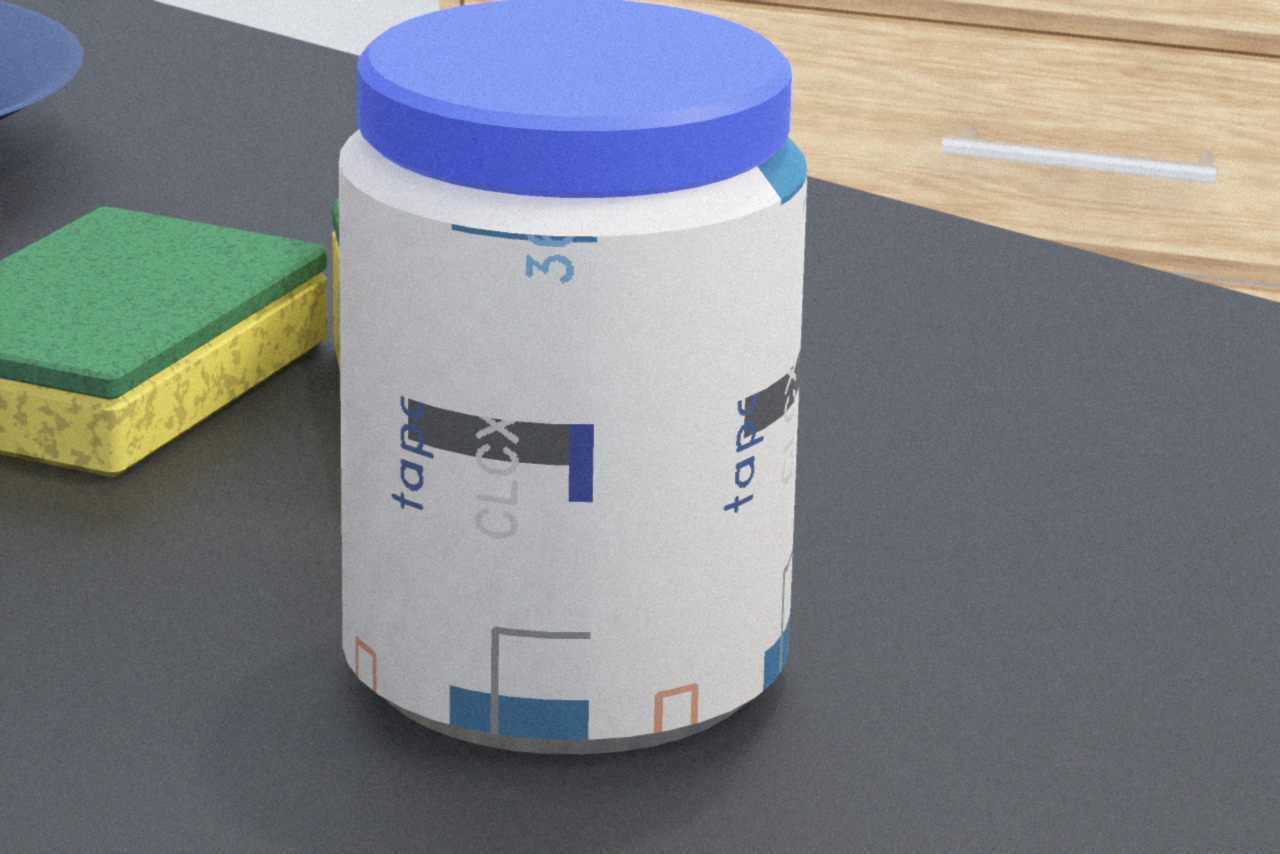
Query: At what distance from the camera does the sponge seen at (144, 332) appear? Round it. Tell me briefly.
Result: About 86 centimetres.
Query: Could you estimate how far the jar seen at (569, 371) is from the camera? Round it. Tell me briefly.
Result: Depth: 70 centimetres.
Query: How far away from the viewer does the spot at (1192, 77) sit? Round it. Tell me briefly.
Result: Approximately 231 centimetres.
Query: Checking: how far is the spot at (720, 78) from my camera right now? Round it. Tell me briefly.
Result: Around 71 centimetres.
Query: Would you say the spot at (213, 745) is behind the spot at (216, 377), depth-wise, from the camera's view? (Y/N)
Result: N
Query: From this vantage point, how far off is the spot at (513, 281)? Round it. Answer in a sentence.
Result: Its depth is about 69 centimetres.
Query: dist the jar seen at (569, 371) to the sponge seen at (144, 332)? Round it. Tell me briefly.
Result: About 19 centimetres, straight-line.
Query: Tell me the distance from the camera to the spot at (1000, 274). Round it. Answer in a sentence.
Result: It's roughly 98 centimetres from the lens.
